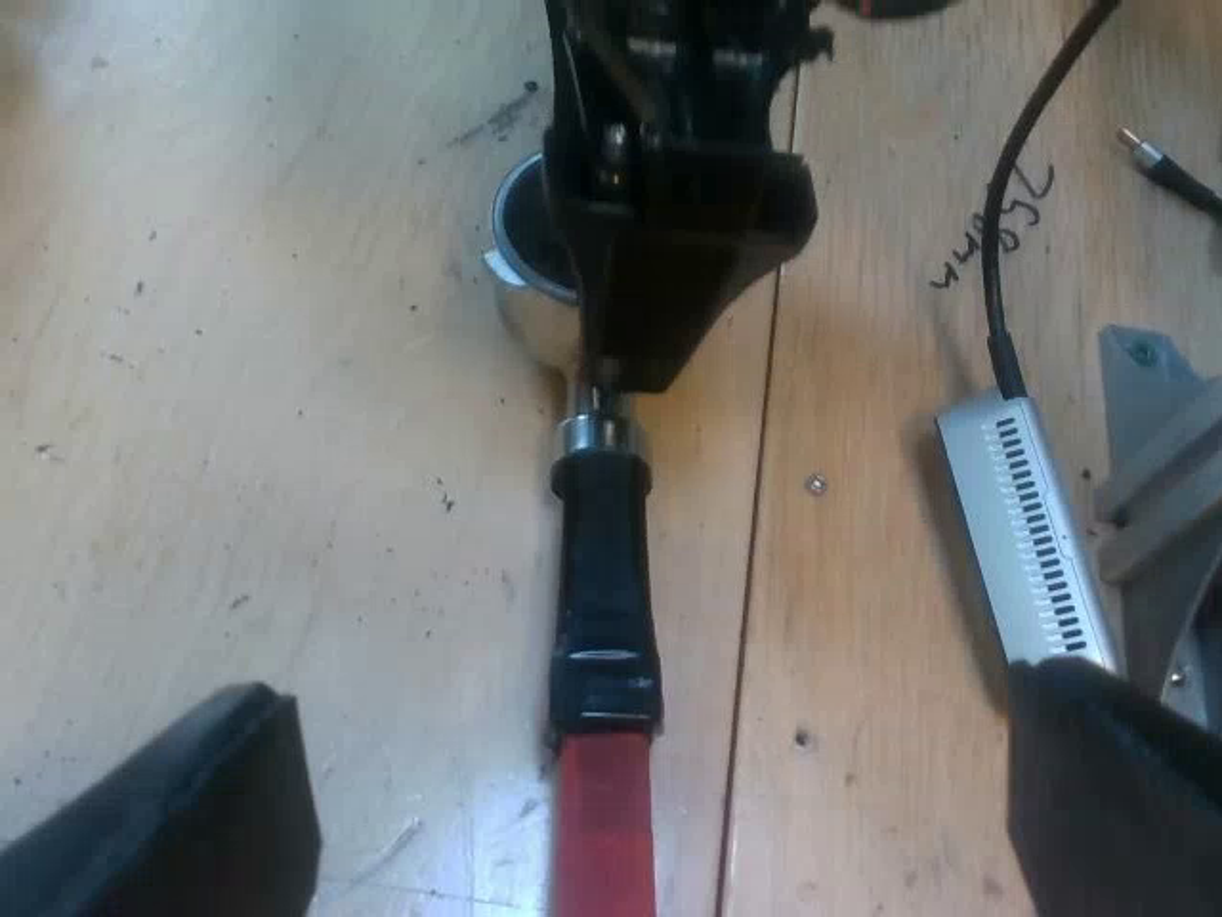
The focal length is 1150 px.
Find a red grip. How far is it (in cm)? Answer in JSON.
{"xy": [608, 841], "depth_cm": 25.2}
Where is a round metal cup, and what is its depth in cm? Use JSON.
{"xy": [520, 258], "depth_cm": 29.2}
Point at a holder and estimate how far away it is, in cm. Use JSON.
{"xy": [608, 574], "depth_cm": 27.5}
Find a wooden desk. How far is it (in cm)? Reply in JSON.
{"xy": [230, 383], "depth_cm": 31.0}
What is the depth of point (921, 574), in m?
0.313
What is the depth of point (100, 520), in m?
0.288
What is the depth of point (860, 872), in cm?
27.5
